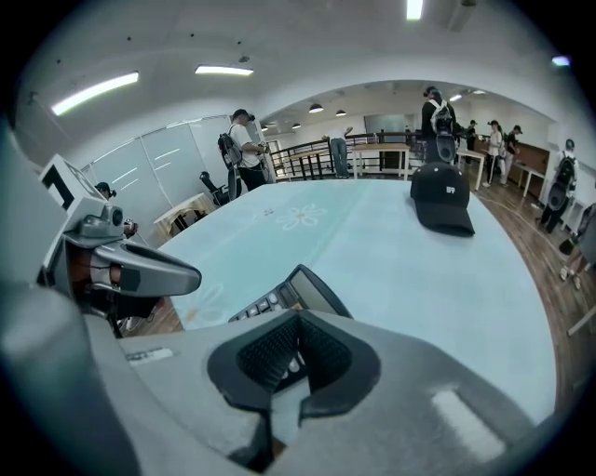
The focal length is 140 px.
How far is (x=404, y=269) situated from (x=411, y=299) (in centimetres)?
5.4

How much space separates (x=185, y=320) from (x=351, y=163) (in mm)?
4205

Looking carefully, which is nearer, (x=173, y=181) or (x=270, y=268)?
(x=270, y=268)

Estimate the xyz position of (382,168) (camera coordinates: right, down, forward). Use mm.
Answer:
(2005, -1708, 2891)

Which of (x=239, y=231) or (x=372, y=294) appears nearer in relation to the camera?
(x=372, y=294)

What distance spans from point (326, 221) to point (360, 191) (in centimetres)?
23.3

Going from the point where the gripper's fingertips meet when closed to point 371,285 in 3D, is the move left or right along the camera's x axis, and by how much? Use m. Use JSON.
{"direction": "right", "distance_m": 0.110}

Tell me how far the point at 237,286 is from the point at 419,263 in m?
0.319

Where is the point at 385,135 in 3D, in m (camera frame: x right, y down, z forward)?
(1.859, -2.259, 2.344)

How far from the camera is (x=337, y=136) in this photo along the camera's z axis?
261.9 centimetres

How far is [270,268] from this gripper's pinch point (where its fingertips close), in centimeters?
16.3

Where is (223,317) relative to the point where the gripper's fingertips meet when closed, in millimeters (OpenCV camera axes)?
(-113, 72, 85)

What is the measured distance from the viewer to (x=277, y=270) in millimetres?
254

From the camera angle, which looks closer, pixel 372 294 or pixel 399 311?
pixel 399 311

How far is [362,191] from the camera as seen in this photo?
465mm

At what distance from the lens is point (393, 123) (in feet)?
16.688

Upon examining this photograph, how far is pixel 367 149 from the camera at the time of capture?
1937 millimetres

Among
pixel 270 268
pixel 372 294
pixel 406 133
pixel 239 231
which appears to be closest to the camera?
pixel 372 294

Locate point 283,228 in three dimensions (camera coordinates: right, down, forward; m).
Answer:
(-0.042, -0.030, 0.375)

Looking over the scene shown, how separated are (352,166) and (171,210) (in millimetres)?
4168

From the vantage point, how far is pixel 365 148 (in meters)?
2.030

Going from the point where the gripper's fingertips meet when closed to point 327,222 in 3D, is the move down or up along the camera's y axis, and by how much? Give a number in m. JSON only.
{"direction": "up", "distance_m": 0.095}

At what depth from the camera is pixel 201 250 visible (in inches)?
15.29

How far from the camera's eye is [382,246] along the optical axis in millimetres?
236

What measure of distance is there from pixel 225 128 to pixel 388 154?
13.181ft

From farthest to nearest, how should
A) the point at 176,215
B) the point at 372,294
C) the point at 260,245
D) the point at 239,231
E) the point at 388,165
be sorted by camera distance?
the point at 388,165
the point at 176,215
the point at 239,231
the point at 260,245
the point at 372,294

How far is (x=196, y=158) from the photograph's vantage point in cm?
240.3
